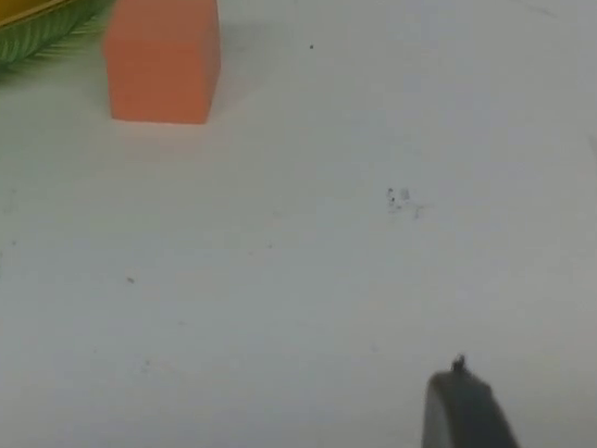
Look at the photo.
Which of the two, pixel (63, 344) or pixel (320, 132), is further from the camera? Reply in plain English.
Pixel (320, 132) sits farther back.
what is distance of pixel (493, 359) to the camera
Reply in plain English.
28.0 cm, roughly.
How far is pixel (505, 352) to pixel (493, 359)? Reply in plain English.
Looks like 0.4 cm.
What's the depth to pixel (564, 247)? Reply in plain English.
Depth: 30.9 cm.
